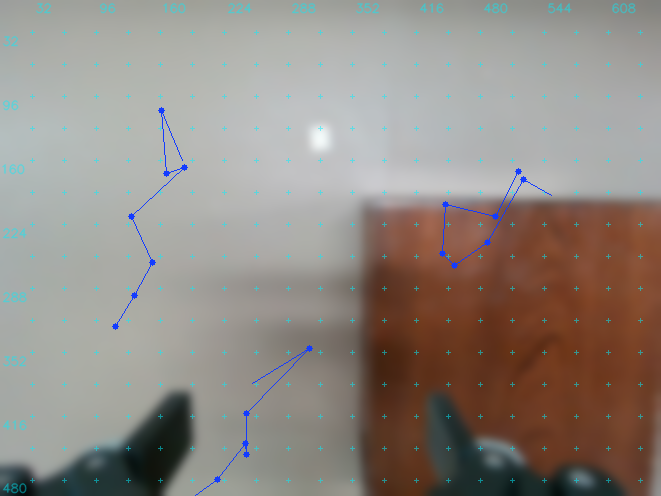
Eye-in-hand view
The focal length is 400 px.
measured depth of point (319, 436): 58.6cm
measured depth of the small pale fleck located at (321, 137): 52.7cm
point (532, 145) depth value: 52.0cm
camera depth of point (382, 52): 50.9cm
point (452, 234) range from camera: 33.0cm
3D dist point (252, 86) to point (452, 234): 34.4cm
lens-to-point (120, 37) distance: 51.6cm
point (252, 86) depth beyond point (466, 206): 19.2cm
